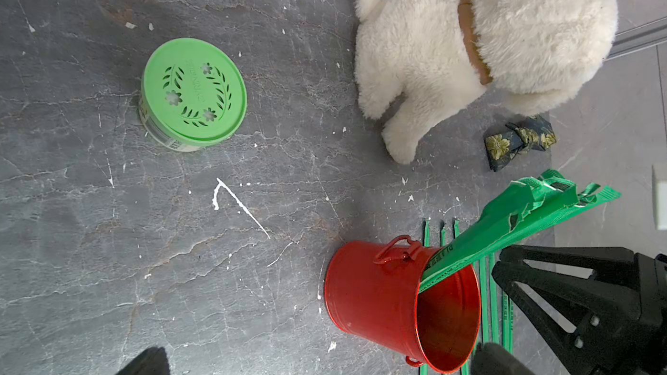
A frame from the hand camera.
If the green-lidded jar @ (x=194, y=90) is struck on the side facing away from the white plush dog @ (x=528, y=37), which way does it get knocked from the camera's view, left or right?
right
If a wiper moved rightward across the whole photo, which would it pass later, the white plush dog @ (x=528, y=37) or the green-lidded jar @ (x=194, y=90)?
the white plush dog
